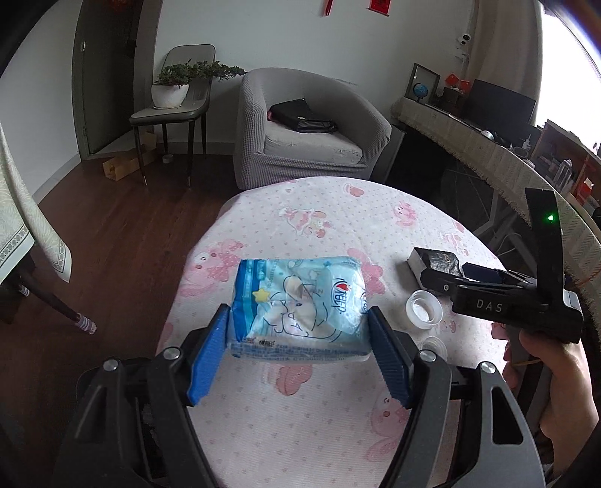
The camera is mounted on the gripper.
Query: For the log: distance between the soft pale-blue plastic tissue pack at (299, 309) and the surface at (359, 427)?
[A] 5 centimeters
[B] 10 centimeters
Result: B
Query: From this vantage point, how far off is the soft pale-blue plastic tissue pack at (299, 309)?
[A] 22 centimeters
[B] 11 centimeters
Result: B
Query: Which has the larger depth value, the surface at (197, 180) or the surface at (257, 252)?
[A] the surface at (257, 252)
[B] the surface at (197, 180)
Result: B
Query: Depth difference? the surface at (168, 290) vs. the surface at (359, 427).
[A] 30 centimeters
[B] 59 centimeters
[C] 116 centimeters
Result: B
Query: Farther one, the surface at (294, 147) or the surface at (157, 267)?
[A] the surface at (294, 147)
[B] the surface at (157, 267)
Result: A
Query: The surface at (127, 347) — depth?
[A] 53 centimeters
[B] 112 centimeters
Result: A
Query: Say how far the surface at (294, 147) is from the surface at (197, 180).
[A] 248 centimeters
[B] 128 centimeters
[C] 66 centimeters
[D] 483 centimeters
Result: C
